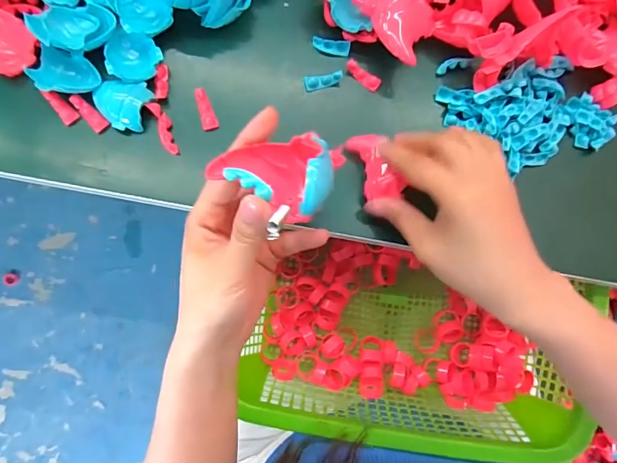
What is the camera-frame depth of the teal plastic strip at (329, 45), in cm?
32.2
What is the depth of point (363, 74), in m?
0.321
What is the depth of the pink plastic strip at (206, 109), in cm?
30.8
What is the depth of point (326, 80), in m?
0.318
